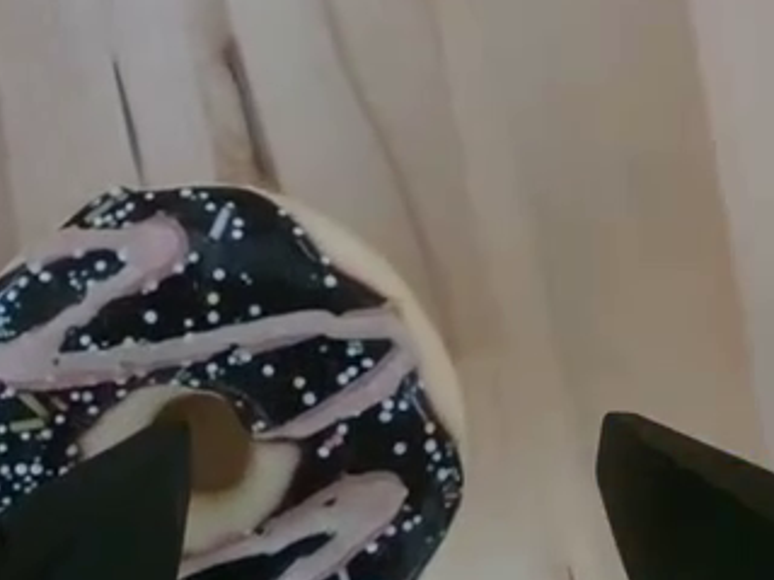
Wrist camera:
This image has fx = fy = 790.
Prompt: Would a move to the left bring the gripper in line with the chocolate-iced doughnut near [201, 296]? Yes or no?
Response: Yes

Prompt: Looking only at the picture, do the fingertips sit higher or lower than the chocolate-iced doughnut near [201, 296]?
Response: Lower

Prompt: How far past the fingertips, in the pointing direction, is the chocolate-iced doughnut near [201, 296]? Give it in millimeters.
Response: 6

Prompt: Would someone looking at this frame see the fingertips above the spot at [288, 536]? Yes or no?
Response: Yes

